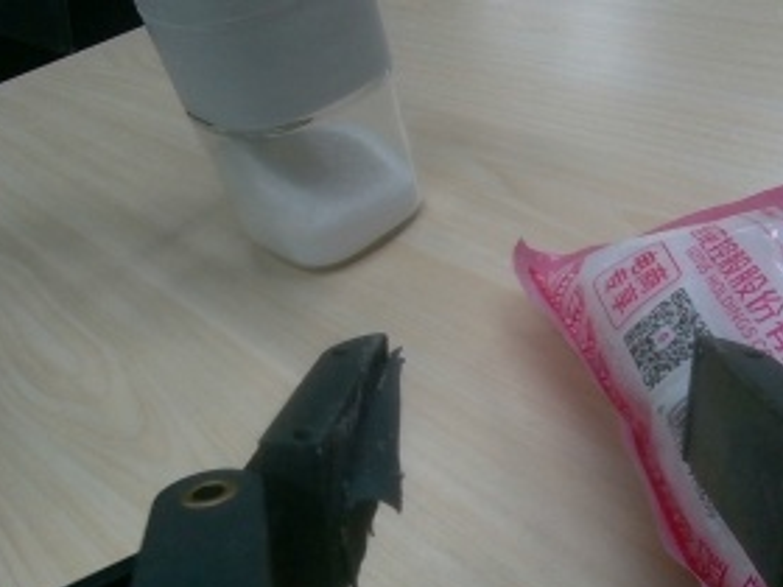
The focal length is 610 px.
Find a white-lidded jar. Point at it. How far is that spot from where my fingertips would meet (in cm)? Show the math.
Where the fingertips would meet: pixel (530, 371), depth ≈ 11.2 cm
White-lidded jar: pixel (275, 62), depth ≈ 20.0 cm
Ahead = object depth - fingertip depth = 20.0 - 11.2 = 8.8 cm
Right of the fingertips ≈ -7.7 cm
Down from the fingertips ≈ -9.7 cm
Total distance = √(ahead² + right² + down²) = √(8.8² + (-7.7)² + (-9.7)²) = 15.2 cm
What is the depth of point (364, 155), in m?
0.244
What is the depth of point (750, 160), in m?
0.284
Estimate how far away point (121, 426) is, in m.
0.216
